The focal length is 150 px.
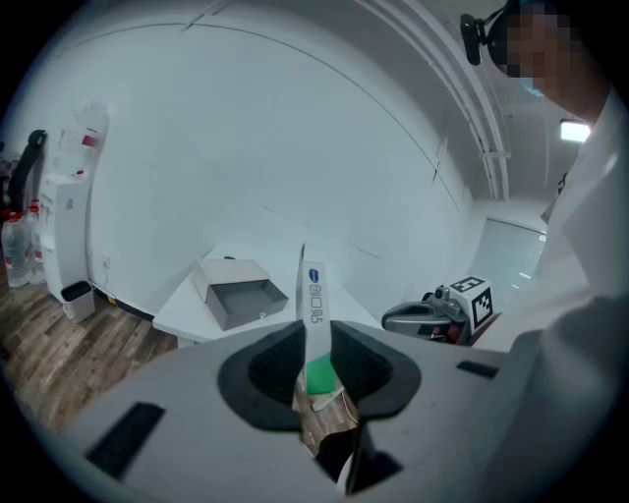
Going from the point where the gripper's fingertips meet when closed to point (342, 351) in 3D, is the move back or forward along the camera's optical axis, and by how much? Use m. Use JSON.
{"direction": "back", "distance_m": 0.019}

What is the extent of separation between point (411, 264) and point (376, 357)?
1701mm

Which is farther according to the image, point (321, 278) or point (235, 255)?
point (235, 255)

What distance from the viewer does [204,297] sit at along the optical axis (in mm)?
344

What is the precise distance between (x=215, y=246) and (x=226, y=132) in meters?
0.630

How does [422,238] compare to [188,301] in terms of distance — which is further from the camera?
[422,238]

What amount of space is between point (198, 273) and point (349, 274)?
985mm

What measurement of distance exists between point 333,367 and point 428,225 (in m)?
1.802

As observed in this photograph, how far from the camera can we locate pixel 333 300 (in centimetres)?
78.7

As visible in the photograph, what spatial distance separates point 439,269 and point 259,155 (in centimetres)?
251.4

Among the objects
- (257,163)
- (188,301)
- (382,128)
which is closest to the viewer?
(188,301)

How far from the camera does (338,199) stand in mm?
929

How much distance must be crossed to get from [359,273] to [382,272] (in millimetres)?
286

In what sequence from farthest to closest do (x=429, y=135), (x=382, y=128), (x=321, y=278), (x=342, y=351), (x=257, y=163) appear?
(x=429, y=135) → (x=382, y=128) → (x=257, y=163) → (x=321, y=278) → (x=342, y=351)

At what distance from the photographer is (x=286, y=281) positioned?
0.741 meters

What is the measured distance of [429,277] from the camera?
1709 millimetres

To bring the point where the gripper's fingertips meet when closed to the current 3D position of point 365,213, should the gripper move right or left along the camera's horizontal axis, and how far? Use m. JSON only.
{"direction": "right", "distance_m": 0.350}

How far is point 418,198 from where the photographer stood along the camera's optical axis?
1209mm

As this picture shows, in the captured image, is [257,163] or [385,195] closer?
[257,163]

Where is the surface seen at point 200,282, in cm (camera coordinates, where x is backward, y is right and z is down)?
(-36.8, -34.0, 9.6)

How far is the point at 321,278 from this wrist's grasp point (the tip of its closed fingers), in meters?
0.036

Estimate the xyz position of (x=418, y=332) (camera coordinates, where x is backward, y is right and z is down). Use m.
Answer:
(-0.166, 0.142, 0.115)

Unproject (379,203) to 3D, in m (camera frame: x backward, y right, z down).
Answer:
(-1.054, 0.489, -0.355)

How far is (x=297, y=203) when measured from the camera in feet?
2.770

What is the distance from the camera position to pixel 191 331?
9.97 inches

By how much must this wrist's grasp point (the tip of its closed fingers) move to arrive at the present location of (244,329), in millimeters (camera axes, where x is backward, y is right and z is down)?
(-238, -201, 161)

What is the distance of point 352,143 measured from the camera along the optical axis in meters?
0.845
